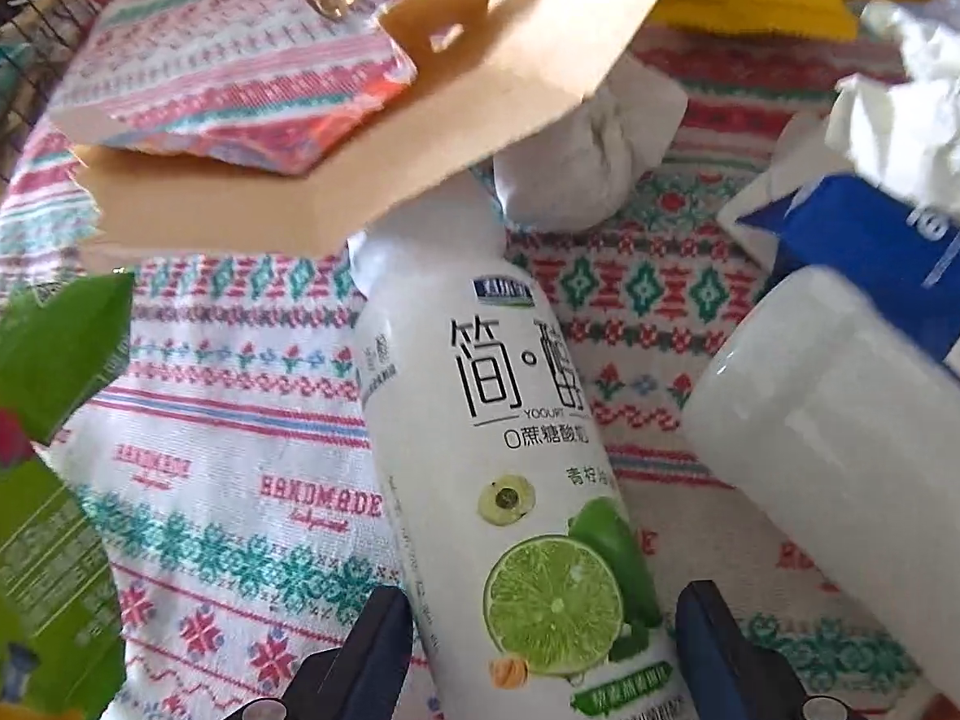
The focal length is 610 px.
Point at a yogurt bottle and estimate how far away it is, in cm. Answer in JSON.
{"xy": [555, 669], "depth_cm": 7.8}
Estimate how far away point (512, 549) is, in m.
0.083
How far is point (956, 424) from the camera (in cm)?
8.9
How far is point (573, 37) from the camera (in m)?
0.134
